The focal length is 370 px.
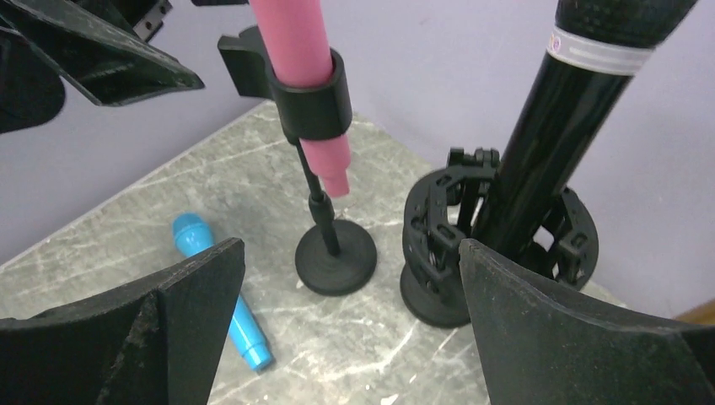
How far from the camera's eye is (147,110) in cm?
58.3

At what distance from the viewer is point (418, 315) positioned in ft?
1.450

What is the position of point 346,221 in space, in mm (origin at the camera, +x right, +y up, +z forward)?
(-24, -29, 513)

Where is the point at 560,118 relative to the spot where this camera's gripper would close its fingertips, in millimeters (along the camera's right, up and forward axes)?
(87, 53, 2)

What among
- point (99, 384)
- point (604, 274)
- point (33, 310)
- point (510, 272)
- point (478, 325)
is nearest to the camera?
point (99, 384)

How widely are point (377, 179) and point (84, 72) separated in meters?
0.397

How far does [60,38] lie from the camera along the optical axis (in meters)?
0.212

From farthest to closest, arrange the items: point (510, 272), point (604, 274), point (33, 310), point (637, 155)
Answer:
point (33, 310) > point (604, 274) > point (637, 155) > point (510, 272)

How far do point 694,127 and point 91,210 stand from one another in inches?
30.05

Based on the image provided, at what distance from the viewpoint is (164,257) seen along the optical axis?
517 mm

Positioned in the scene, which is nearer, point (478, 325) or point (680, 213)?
point (478, 325)

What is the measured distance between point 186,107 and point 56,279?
12.68 inches

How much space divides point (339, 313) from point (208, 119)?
17.38 inches

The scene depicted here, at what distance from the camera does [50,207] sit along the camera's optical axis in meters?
0.560

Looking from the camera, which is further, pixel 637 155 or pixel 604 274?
pixel 604 274

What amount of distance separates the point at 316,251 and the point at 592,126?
38.4cm

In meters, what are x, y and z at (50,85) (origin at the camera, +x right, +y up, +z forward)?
(-0.248, 0.091, 0.286)

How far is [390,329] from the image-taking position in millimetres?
443

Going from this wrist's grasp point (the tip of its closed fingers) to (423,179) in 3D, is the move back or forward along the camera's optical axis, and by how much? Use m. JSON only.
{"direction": "forward", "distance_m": 0.080}

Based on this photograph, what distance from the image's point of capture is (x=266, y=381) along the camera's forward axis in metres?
0.420

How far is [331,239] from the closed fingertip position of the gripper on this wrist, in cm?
29.7

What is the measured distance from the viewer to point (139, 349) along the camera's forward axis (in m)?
0.082

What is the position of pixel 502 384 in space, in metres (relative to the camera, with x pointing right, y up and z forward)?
(0.039, -0.052, 0.102)

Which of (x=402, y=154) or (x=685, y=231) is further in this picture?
(x=402, y=154)

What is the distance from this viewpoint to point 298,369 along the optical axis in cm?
42.5

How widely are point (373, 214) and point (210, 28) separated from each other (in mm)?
394

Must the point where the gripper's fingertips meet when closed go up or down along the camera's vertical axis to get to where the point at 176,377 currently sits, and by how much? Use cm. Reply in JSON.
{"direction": "down", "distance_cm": 2.9}
